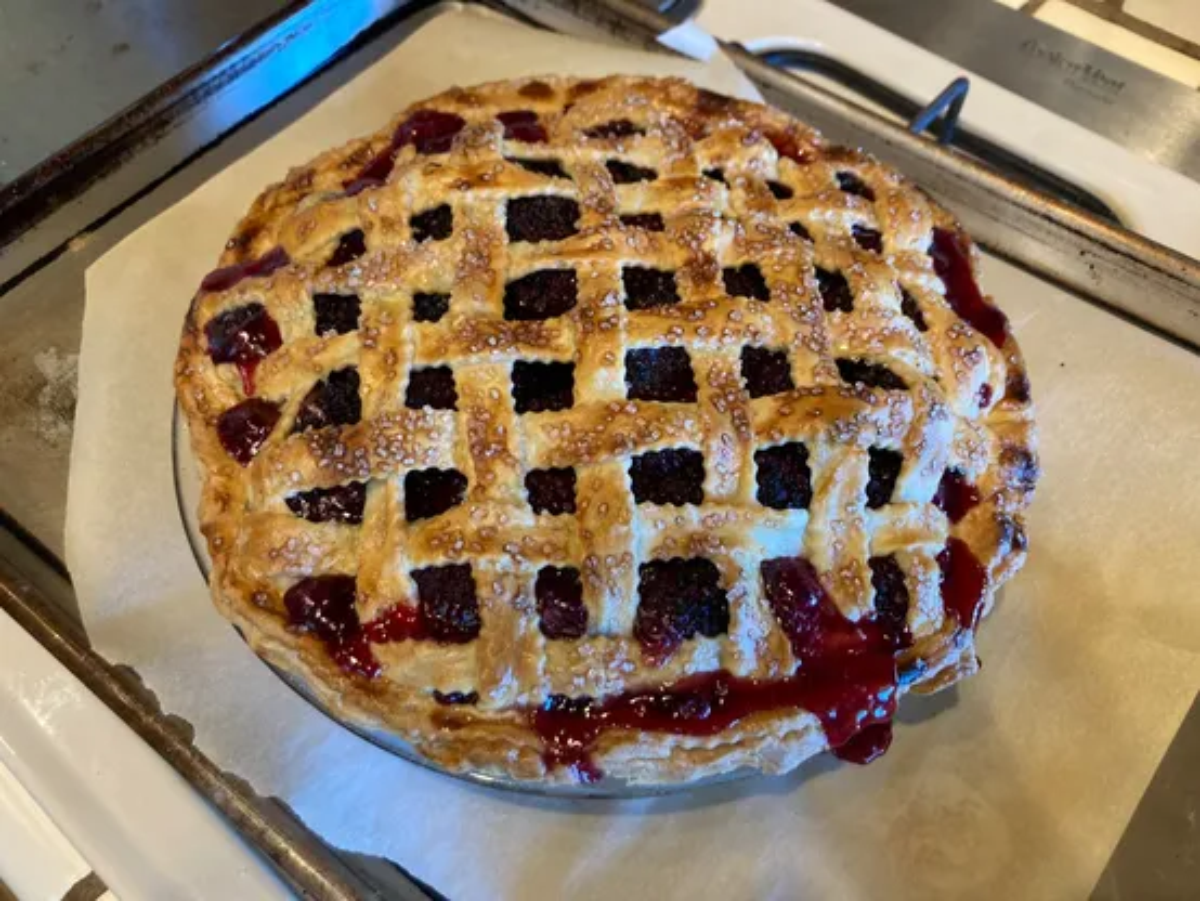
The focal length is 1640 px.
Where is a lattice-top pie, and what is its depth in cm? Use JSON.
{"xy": [605, 436], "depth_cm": 45.3}
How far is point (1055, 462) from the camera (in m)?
0.538
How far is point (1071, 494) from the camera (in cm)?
53.2
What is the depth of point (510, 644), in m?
0.440
